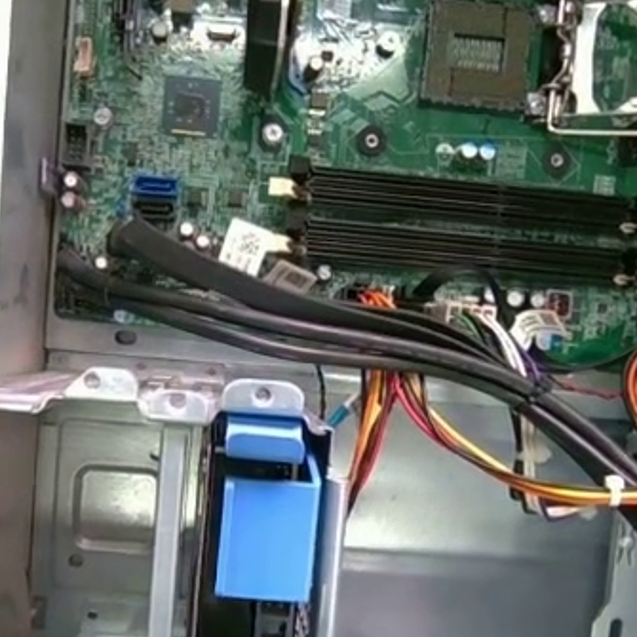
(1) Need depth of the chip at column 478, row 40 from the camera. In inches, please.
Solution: approx. 11.5 in
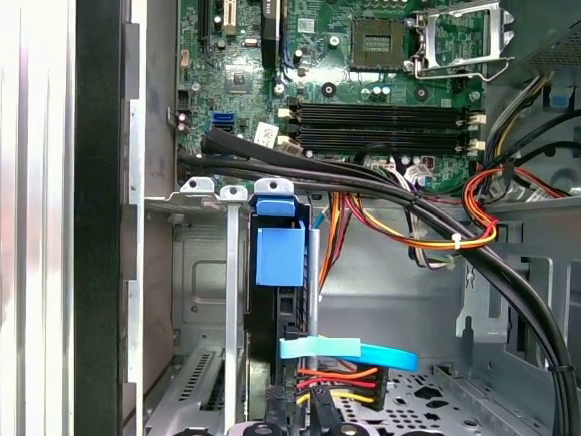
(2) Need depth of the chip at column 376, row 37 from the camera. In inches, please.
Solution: approx. 12.4 in
